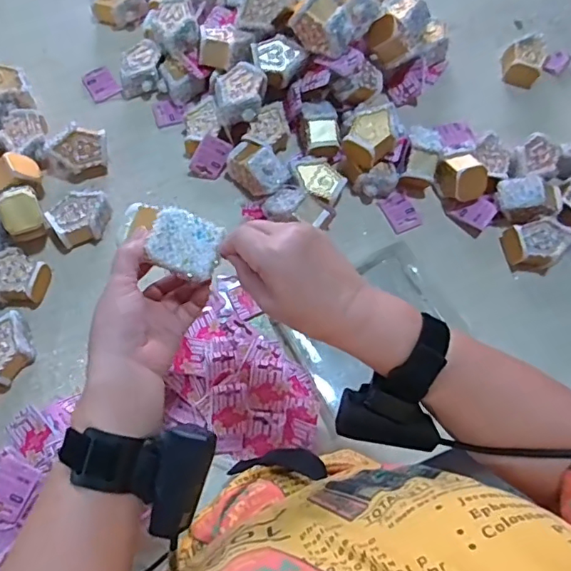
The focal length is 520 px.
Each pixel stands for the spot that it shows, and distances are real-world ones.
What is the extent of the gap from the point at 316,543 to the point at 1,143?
2.163 ft

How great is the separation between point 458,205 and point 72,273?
0.57 m

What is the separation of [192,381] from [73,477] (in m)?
0.30

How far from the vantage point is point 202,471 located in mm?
351

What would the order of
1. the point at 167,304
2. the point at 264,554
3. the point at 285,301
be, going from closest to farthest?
1. the point at 264,554
2. the point at 285,301
3. the point at 167,304

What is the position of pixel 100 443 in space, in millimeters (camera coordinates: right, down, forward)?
(-122, 102, 332)

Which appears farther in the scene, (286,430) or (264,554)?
(286,430)

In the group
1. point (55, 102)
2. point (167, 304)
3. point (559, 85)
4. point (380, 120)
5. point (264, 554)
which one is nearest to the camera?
point (264, 554)

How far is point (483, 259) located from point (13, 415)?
66.8 centimetres

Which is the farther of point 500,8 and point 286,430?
point 500,8

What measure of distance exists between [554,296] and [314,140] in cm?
41.0

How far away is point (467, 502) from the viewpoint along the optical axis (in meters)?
0.29

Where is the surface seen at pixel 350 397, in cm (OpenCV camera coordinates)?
(4.6, 8.3, 39.8)

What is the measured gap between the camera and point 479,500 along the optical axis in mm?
291

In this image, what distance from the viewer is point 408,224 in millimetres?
772

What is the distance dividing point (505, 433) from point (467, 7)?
0.85m

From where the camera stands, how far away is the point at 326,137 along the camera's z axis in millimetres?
752

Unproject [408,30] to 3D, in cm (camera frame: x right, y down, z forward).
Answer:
(18.5, -39.6, 80.3)

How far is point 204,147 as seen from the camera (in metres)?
0.73

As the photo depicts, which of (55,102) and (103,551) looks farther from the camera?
(55,102)

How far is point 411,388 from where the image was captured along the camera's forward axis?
0.38 meters

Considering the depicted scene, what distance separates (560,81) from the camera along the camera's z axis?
3.011ft

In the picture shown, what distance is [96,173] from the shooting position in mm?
730
